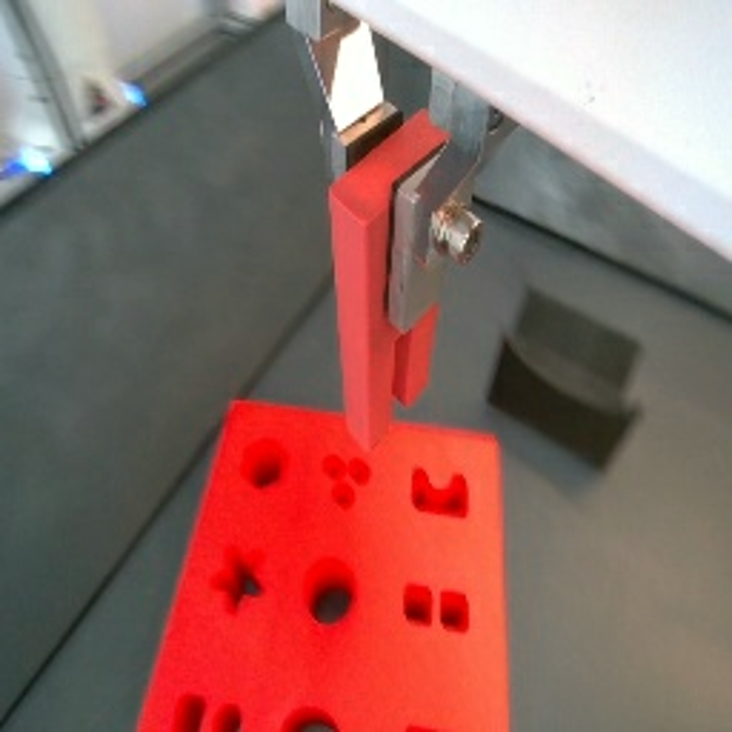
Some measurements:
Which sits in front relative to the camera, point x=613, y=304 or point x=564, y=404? point x=564, y=404
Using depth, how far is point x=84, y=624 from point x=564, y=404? 0.425 m
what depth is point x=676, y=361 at 0.475 m
